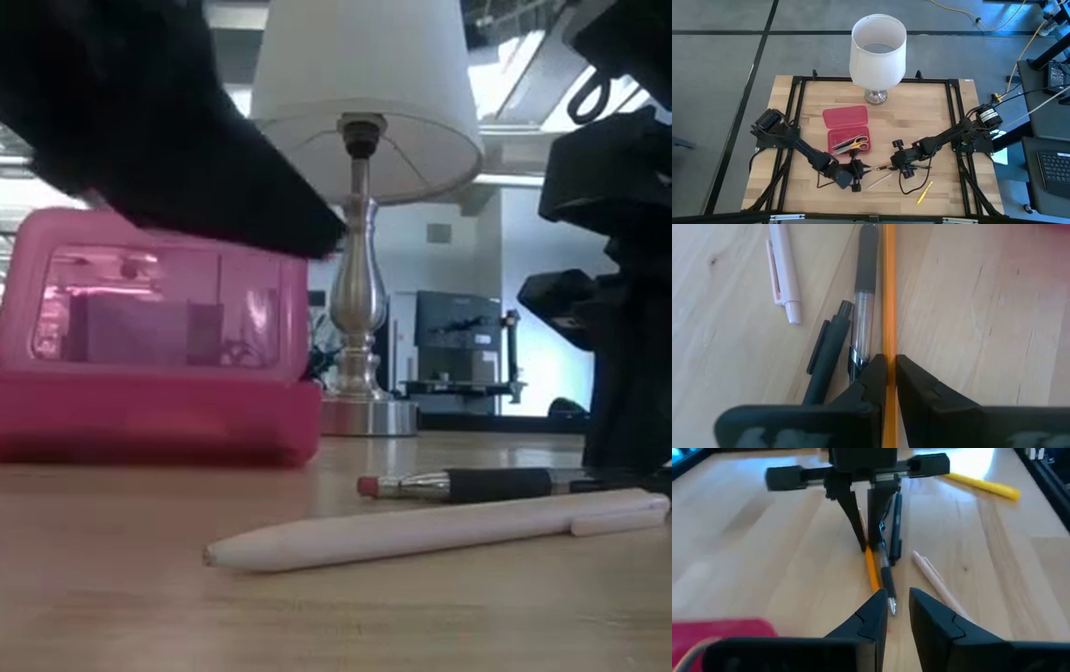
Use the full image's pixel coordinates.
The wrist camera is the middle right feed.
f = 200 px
The dark pen at (821, 364) lies to the gripper's left.
The fingertips would draw even with the orange pencil at (889, 292) after a forward move of 11 mm.
